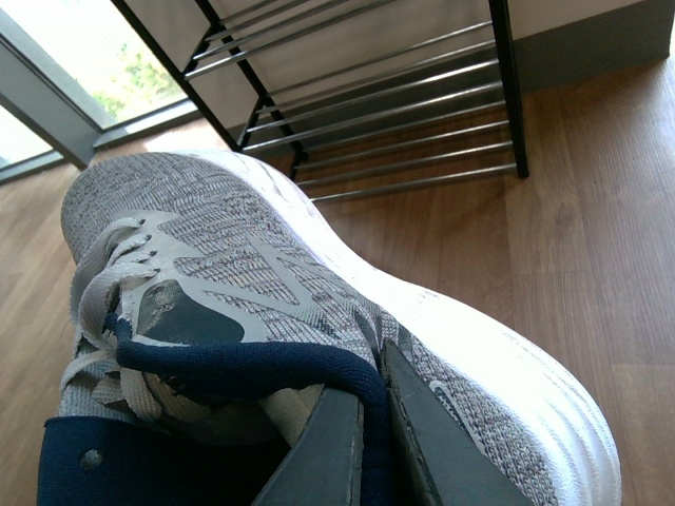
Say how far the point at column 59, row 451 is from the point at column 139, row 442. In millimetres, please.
23
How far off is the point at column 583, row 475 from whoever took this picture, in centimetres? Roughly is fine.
10
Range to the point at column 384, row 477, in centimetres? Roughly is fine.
7
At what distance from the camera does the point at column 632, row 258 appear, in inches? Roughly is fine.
23
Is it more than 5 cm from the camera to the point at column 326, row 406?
Yep
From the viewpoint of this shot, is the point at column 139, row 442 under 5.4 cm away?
Nope
